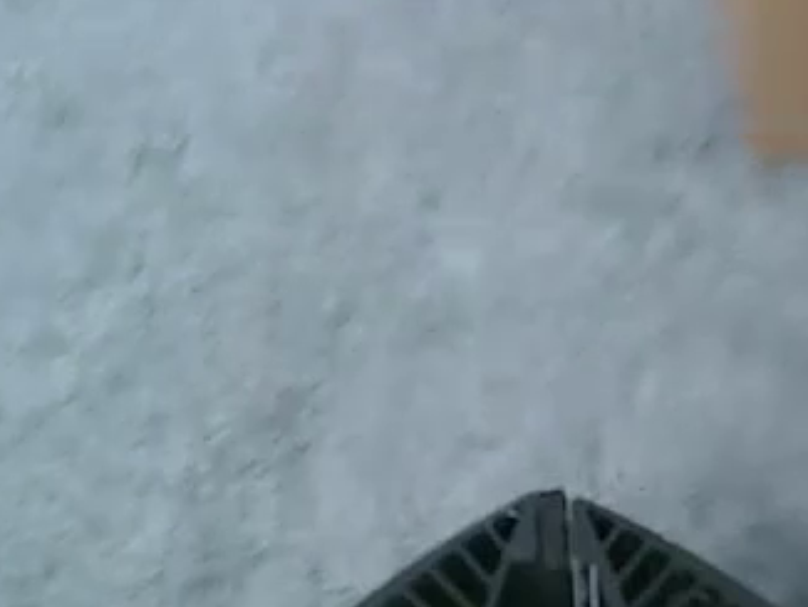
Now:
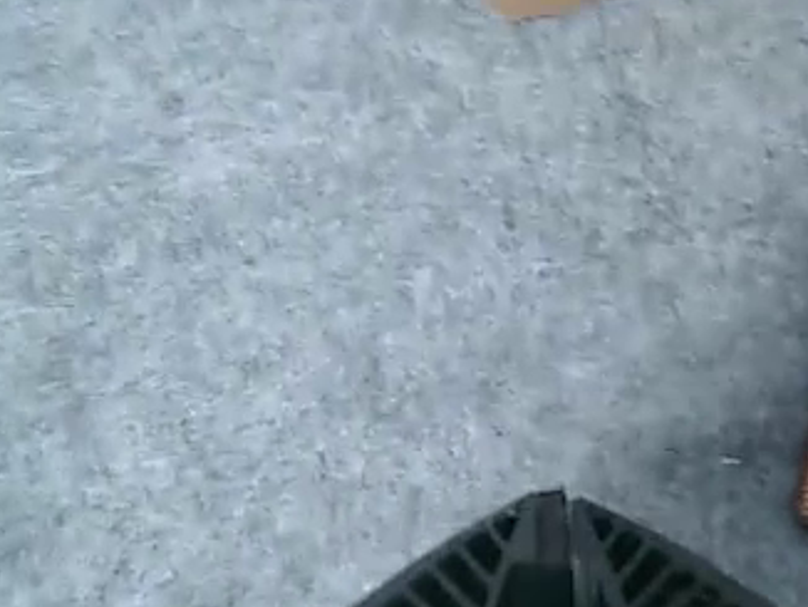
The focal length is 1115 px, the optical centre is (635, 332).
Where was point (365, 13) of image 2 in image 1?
[624, 141]
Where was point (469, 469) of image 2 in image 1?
hidden
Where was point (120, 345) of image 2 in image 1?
[345, 406]
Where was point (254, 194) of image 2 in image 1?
[495, 287]
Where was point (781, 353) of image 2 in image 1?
out of view
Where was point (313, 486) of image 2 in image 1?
hidden
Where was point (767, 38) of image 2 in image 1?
out of view
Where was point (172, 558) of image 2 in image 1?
out of view
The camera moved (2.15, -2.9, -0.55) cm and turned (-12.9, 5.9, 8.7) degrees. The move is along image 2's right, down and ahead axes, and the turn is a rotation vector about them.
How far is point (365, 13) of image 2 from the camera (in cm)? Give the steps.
Same point in image 1: (624, 141)
Lens distortion: small
With the camera's turn undone = (624, 141) rotated by (12.9, -5.9, -8.7) degrees = (453, -121)
Parallax in y = -121 - 13 = -134 px
Pixels from centre = -121 - 332 = -453 px
Depth = (focal length * move down - pixels from centre * move ahead) / parallax = (1115 * (-2.9) - (-453) * (-0.55)) / (-134) = (-3233.5 - 249.15) / (-134) = -3482.65 / (-134) = 26.0 cm
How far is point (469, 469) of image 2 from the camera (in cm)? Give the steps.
Same point in image 1: hidden, so can't triangulate
Estimated depth ≈ 22.5 cm
